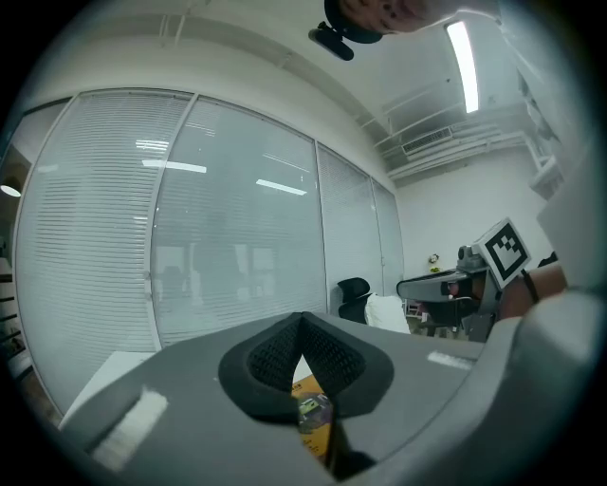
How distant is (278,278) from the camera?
819mm

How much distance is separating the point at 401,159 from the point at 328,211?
8.689ft

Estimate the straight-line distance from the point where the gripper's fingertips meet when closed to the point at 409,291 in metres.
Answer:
0.161

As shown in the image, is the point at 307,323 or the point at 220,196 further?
the point at 220,196

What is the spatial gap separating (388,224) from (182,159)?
2461 mm

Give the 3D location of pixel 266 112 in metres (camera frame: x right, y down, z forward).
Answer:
(-0.287, -1.022, 0.881)

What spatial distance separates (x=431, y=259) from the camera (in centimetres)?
208.1

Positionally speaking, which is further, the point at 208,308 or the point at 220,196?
the point at 220,196

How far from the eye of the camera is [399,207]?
2.568 metres

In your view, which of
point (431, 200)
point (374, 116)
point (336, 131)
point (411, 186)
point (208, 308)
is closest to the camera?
point (208, 308)

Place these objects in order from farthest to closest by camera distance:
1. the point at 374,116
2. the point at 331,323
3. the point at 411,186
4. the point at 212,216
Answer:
the point at 411,186 > the point at 374,116 > the point at 212,216 > the point at 331,323

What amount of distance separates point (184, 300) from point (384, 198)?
8.628 feet

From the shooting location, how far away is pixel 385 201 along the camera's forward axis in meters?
2.099

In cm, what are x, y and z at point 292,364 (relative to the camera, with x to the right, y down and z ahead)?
(-0.8, 8.8, 8.4)

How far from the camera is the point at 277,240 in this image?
33.35 inches

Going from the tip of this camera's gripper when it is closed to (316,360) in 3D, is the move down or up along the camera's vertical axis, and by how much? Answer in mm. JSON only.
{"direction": "down", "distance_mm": 27}

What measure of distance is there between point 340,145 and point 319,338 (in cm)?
190.7

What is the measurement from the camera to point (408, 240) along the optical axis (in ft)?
7.905

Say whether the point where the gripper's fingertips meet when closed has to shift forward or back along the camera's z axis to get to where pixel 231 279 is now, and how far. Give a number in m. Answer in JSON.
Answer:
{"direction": "forward", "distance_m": 0.549}

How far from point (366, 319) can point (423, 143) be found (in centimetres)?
288.6

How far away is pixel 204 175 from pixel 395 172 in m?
3.067

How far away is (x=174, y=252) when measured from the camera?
20.05 inches

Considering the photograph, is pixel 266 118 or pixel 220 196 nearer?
pixel 220 196

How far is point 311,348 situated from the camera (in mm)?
88

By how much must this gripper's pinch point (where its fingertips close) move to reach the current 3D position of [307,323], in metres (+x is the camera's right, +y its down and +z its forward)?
(-0.005, 0.005, -0.015)

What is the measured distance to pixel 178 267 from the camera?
1.690 feet

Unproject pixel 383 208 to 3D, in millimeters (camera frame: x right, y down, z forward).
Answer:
(1227, -515, 1993)
